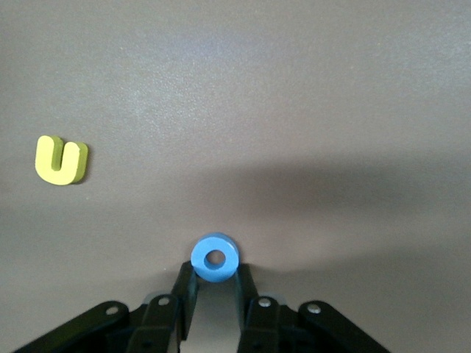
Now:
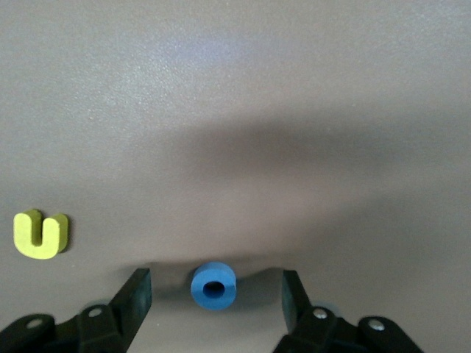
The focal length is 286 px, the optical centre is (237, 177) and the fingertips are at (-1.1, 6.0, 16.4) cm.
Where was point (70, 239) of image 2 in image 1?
[87, 170]
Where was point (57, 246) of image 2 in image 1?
[74, 172]
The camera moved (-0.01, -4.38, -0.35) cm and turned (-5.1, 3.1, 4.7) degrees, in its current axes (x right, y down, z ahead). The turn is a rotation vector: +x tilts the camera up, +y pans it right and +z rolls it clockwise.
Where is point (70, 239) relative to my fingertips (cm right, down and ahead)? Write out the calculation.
In image 1: (87, 170)
Lens distortion: small
With the camera's turn undone = (87, 170) rotated by (5.1, -3.1, -4.7) degrees = (65, 157)
Disparity in y = 157 - 239 = -82 px
Pixels from centre = 157 - 177 = -20 px
Depth = (focal length * move down - pixels from centre * move ahead) / disparity = (286 * (-4.38) - (-20) * (-0.35)) / (-82) = (-1252.68 - 7) / (-82) = -1259.68 / (-82) = 15.4 cm
Right of the camera = (x - centre x) * depth / focal length = (70 - 237) * 15.4 / 286 = -9.0 cm
Down from the camera = (y - centre y) * depth / focal length = (239 - 177) * 15.4 / 286 = 3.3 cm
Offset = (right, down, depth) - fingertips = (-9.0, 3.3, 15.4) - (-1.1, 6.0, 16.4) = (-7.9, -2.7, -1.0) cm
Would closing now pinch that exact spot? no
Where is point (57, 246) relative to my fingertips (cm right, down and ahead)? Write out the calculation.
In image 1: (74, 172)
Lens distortion: small
With the camera's turn undone = (74, 172) rotated by (5.1, -3.1, -4.7) degrees = (51, 160)
Disparity in y = 160 - 246 = -86 px
Pixels from centre = 160 - 177 = -17 px
Depth = (focal length * move down - pixels from centre * move ahead) / disparity = (286 * (-4.38) - (-17) * (-0.35)) / (-86) = (-1252.68 - 5.95) / (-86) = -1258.63 / (-86) = 14.6 cm
Right of the camera ≈ -9.3 cm
Down from the camera ≈ 3.6 cm
Offset = (right, down, depth) - fingertips = (-9.3, 3.6, 14.6) - (-1.1, 6.0, 16.4) = (-8.2, -2.4, -1.8) cm
Would closing now pinch that exact spot? no
